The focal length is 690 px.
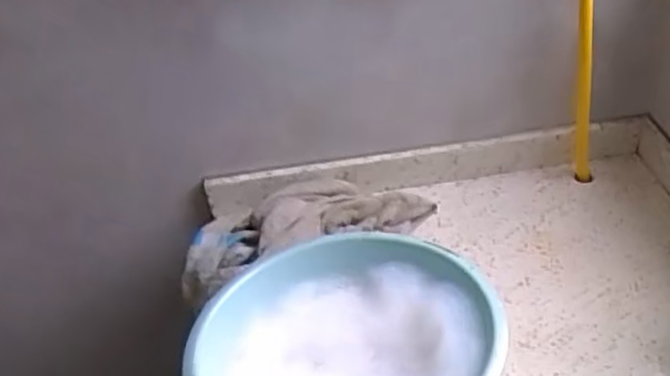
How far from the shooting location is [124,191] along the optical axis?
3.104ft

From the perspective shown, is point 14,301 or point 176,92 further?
point 14,301

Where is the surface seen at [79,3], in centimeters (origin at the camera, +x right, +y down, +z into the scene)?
(-26.0, -18.9, 78.6)

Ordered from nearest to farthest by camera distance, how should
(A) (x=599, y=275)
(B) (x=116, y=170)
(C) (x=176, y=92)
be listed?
(A) (x=599, y=275)
(C) (x=176, y=92)
(B) (x=116, y=170)

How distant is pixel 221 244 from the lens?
2.764ft

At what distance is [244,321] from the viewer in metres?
0.67

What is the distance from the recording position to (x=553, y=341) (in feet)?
2.28

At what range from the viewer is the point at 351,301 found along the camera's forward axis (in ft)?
2.24

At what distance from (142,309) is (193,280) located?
0.20 meters

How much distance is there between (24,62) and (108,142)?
0.402ft

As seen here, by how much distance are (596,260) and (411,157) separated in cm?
27.5

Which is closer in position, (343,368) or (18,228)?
(343,368)

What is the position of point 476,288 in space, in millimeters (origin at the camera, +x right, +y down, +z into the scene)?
(129, 92, 622)

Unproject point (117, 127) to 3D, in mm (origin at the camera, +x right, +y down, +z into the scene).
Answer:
(-259, -70, 900)

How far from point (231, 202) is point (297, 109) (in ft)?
0.48

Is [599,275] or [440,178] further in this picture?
[440,178]

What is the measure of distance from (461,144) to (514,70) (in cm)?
12.0

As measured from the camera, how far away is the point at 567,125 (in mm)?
937

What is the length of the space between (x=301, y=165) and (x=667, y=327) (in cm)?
49.3

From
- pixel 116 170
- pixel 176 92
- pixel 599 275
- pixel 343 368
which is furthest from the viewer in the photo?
pixel 116 170

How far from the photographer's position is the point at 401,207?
87.2 centimetres

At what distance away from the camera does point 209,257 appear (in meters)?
0.84

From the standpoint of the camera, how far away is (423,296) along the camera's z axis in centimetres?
64.9
